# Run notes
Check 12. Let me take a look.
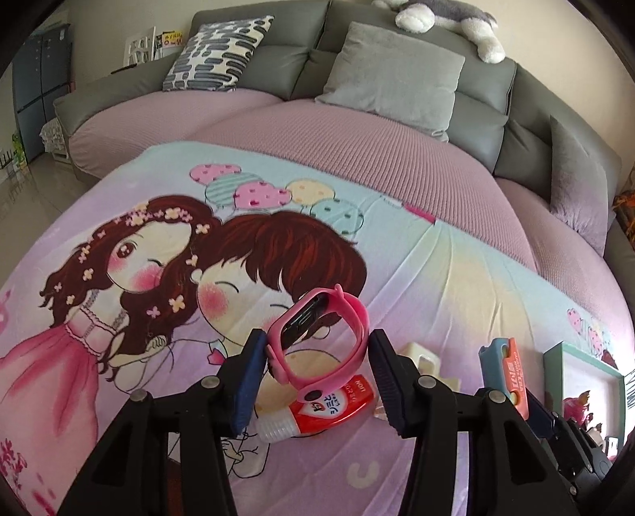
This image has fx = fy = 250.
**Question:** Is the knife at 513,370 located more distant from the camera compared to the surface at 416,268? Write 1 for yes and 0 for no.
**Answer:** 0

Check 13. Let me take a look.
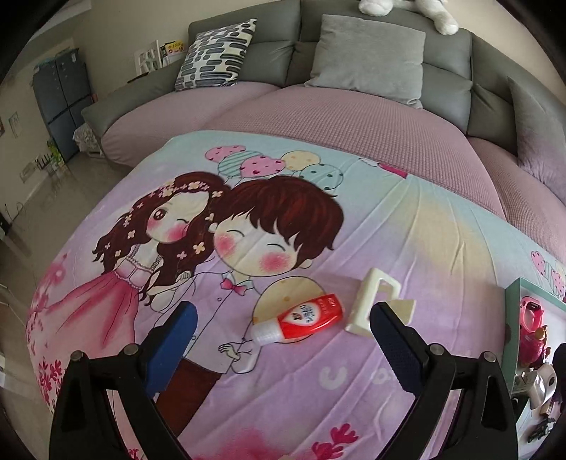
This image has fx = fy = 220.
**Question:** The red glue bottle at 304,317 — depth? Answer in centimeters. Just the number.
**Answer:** 15.6

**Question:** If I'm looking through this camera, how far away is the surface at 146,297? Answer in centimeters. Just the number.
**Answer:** 18.2

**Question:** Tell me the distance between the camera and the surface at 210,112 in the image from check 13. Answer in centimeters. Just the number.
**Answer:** 56.8

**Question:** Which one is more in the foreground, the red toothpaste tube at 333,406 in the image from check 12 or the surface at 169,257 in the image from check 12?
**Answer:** red toothpaste tube at 333,406 in the image from check 12

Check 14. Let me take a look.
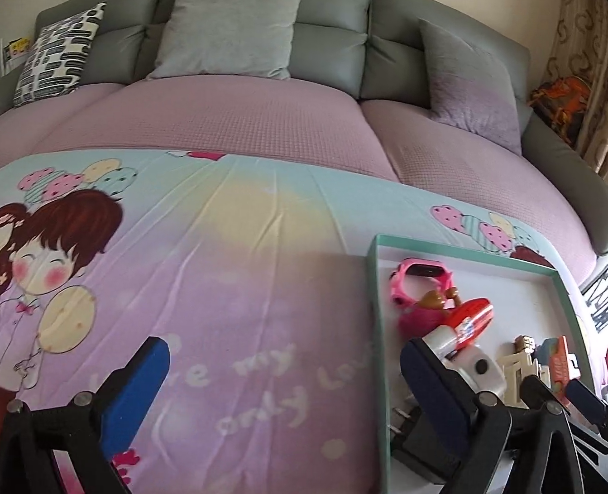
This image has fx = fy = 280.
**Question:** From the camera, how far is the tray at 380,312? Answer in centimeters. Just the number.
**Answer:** 18.4

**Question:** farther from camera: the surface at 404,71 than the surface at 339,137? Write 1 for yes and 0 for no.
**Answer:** 1

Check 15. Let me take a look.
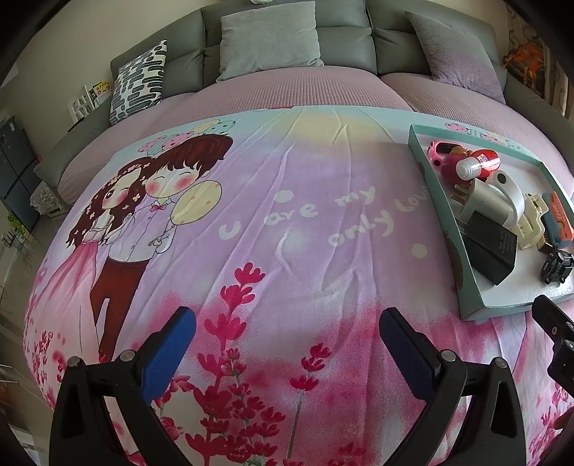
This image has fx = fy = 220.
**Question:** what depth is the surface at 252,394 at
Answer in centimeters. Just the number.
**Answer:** 11.2

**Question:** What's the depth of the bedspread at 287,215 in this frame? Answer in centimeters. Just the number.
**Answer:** 19.5

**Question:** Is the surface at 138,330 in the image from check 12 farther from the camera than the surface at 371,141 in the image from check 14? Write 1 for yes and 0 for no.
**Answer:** 0

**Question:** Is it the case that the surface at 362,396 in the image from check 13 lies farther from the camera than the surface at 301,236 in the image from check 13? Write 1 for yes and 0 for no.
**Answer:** 0

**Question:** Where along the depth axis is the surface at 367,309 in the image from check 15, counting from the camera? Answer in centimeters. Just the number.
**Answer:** 13.6

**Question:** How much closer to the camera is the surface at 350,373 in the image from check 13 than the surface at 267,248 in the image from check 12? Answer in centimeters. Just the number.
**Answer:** 7.5

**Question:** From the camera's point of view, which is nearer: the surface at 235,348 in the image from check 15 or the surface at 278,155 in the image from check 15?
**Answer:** surface at 235,348 in the image from check 15

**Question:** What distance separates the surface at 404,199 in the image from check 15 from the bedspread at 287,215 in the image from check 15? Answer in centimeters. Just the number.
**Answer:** 11.4

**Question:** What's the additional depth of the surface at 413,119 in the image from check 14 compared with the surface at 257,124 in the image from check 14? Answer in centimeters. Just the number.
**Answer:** 20.7

